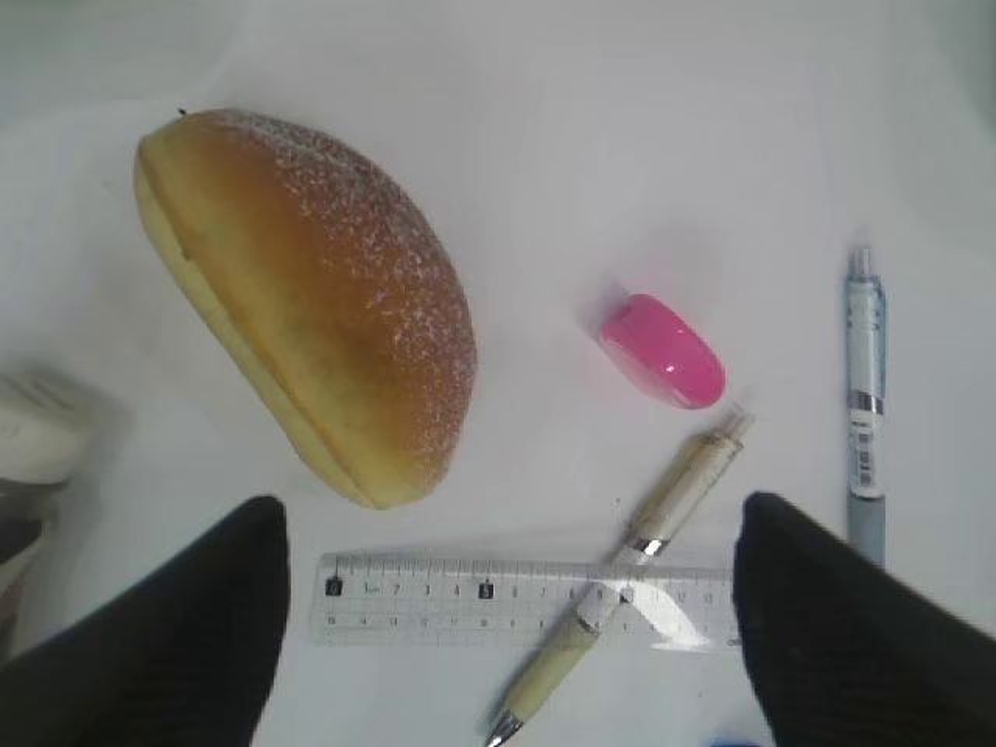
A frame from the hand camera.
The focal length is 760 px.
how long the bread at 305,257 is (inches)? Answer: Maybe 4.1 in.
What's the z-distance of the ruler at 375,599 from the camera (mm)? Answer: It's roughly 250 mm from the lens.
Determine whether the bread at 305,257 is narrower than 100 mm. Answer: Yes.
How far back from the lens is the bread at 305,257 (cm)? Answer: About 17.3 cm from the camera.
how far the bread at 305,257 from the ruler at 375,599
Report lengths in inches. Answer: Roughly 5.1 in in a straight line.
